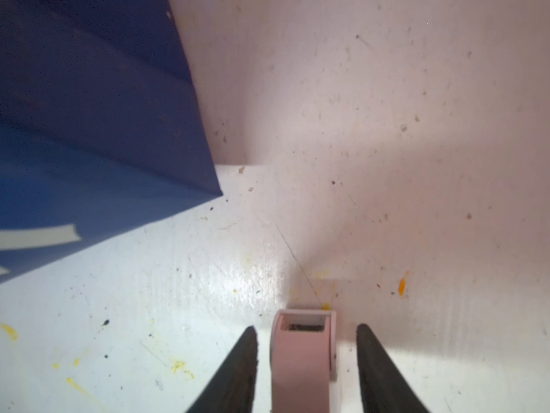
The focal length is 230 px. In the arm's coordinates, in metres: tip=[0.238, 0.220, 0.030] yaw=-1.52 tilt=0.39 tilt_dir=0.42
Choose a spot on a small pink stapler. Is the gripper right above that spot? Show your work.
Small pink stapler: pixel (300, 357)
Spot straight below the gripper: (311, 337)
Error right in the image ≈ -0.003 m
Error up in the image ≈ -0.001 m
Image right, in the arm's axes = (cos(yaw), sin(yaw)) = (cos(-1.52), sin(-1.52)) = (0.051, -0.999)
Image up, in the arm's axes = (-sin(yaw), cos(yaw)) = (0.999, 0.051)
Move = error right × image right + error up × image up = -0.003 × (0.051, -0.999) + (-0.001) × (0.999, 0.051) = (-0.001, 0.003) m
New position = tip + move = (0.238, 0.220) + (-0.001, 0.003) = (0.237, 0.223) m
Length of the move = √((-0.001)² + 0.003²) = 0.003 m
Lined up (within 0.02 m)? 0.003 < 0.02, so yes
